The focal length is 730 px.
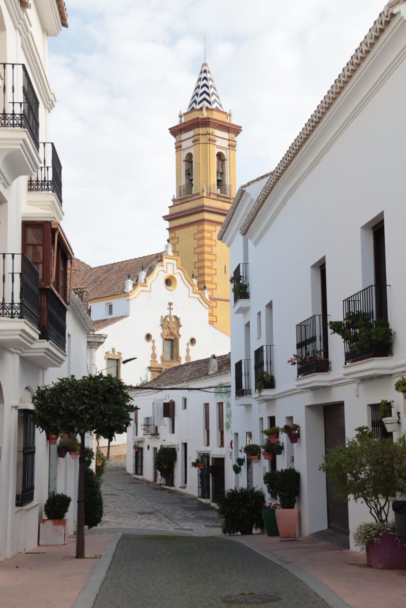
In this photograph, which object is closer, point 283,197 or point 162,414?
point 283,197

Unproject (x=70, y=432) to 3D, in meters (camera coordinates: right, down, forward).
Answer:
(-2.11, 2.04, 11.59)

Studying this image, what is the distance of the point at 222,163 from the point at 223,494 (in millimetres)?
36795

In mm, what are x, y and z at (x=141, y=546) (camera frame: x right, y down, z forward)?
(-1123, 4470, 13438)

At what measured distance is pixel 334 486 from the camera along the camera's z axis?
10.0m

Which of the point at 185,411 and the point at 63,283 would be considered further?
the point at 185,411

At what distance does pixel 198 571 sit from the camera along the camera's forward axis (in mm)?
9797

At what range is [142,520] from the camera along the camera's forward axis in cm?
2380

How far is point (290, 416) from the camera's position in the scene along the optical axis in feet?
55.7

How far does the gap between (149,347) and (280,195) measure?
33093 millimetres

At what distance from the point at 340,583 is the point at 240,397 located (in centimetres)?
1346

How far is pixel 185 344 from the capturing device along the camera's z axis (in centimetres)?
5066

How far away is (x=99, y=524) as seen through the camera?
21703mm

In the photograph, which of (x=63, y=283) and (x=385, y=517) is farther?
(x=63, y=283)

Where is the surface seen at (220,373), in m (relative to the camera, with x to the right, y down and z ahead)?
(0.70, 2.82, 29.47)

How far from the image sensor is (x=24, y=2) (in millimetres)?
12102

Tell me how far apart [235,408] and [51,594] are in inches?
657

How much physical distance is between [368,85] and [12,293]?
6.07m

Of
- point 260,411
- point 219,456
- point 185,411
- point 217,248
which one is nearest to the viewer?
point 260,411

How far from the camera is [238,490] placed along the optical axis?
1847cm

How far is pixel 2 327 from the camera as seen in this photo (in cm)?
1023

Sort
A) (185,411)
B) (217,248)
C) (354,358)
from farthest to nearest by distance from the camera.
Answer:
1. (217,248)
2. (185,411)
3. (354,358)

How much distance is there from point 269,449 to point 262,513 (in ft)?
5.79
